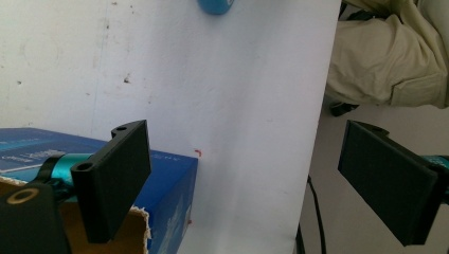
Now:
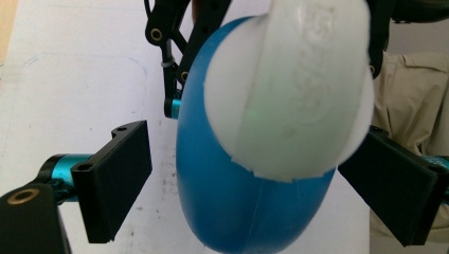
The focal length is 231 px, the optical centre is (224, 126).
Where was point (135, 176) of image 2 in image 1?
on the gripper
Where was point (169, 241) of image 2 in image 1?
[141, 35]
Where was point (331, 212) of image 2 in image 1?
[300, 13]
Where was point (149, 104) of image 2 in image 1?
out of view
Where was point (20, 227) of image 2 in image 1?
on the gripper
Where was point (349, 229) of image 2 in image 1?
[316, 31]
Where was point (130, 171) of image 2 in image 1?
on the gripper
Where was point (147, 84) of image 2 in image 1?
out of view
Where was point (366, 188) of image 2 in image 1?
on the gripper
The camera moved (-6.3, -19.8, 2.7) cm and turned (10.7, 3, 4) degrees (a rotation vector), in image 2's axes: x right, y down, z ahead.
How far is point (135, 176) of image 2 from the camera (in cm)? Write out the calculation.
Match in image 1: it moves with the camera, so can't triangulate
Estimated depth: about 9.1 cm
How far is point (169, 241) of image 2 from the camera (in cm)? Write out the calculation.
Match in image 1: (141, 35)
Lens distortion: small
Corrected for the turn = (141, 35) rotated by (-10.7, -3, -4) degrees = (127, 87)
Shift in y = 87 - 241 = -154 px
Pixels from centre = 87 - 126 = -39 px
Depth = (focal length * move down - pixels from centre * move ahead) / shift = (231 * (-19.8) - (-39) * 2.7) / (-154) = (-4573.8 - (-105.3)) / (-154) = -4468.5 / (-154) = 29.0 cm
